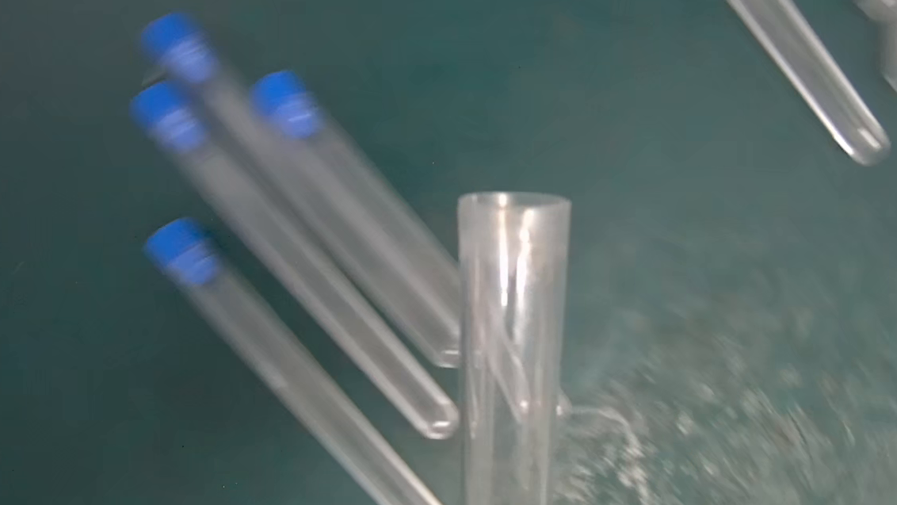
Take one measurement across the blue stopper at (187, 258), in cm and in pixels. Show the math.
True size ≈ 2.5 cm
Edges: (162, 228), (208, 282)
Size in the image = sqrt((208 - 162)^2 + (282 - 228)^2) = 71 px
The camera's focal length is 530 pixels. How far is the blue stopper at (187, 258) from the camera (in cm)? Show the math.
Distance from the camera = focal length * true size / size in the image = 530 * 2.5 / 71 = 18.7 cm
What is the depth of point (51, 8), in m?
0.197
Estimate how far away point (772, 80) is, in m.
0.209
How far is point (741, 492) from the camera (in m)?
0.205
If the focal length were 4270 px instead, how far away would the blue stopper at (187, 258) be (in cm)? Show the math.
Distance from the camera = focal length * true size / size in the image = 4270 * 2.5 / 71 = 150.4 cm
